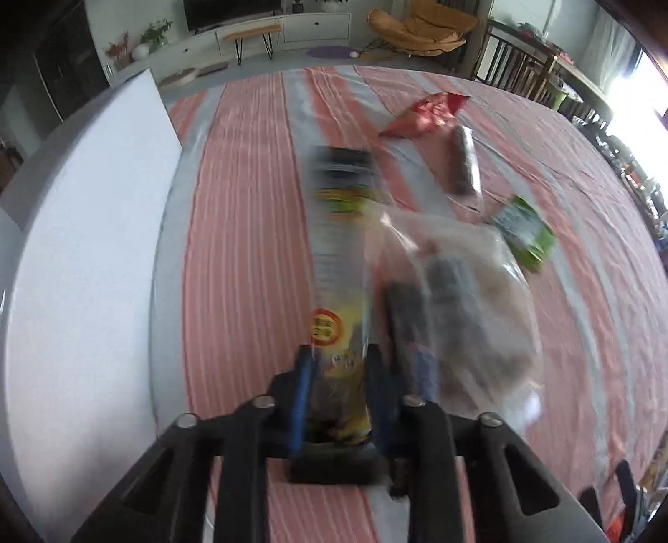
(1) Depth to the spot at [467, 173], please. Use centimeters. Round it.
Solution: 17 cm
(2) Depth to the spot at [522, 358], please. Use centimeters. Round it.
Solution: 11 cm
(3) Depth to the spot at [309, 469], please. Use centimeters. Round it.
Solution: 9 cm
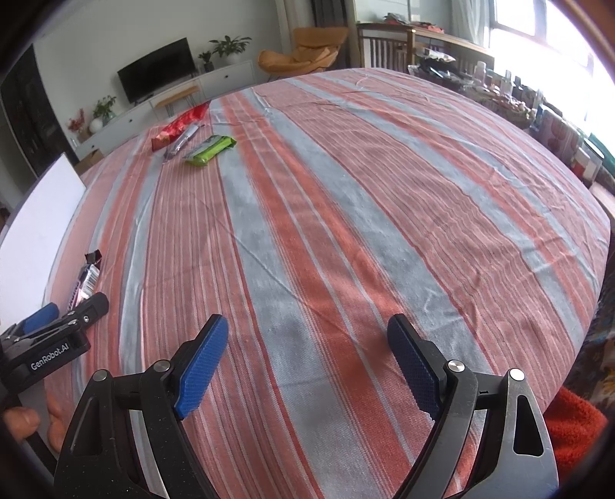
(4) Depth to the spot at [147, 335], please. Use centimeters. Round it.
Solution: 13 cm
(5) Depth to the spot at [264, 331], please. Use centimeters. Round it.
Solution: 13 cm
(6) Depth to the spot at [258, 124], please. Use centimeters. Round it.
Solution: 29 cm
